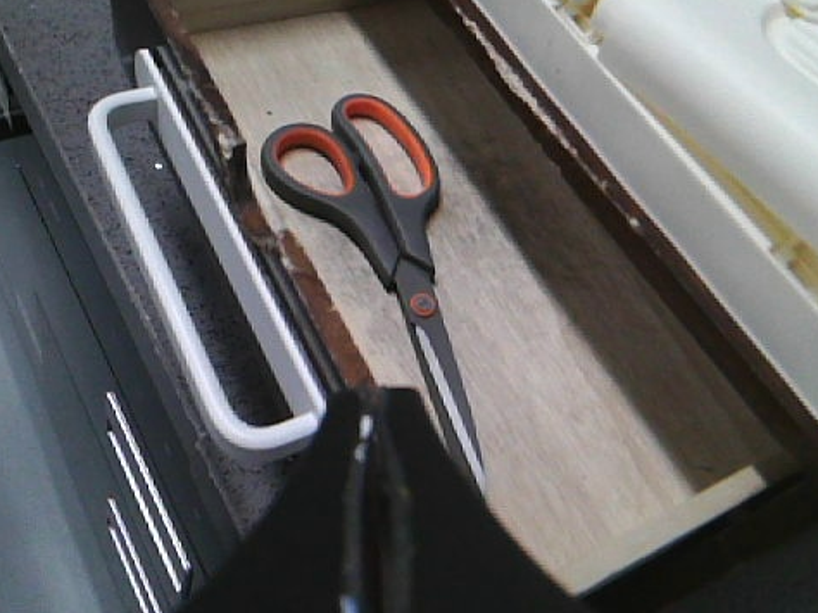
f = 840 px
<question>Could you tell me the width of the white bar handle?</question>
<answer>It's about 35 millimeters across.</answer>
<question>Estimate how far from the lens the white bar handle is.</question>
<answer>259 millimeters, roughly.</answer>
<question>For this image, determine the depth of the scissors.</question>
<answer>Its depth is about 364 millimeters.</answer>
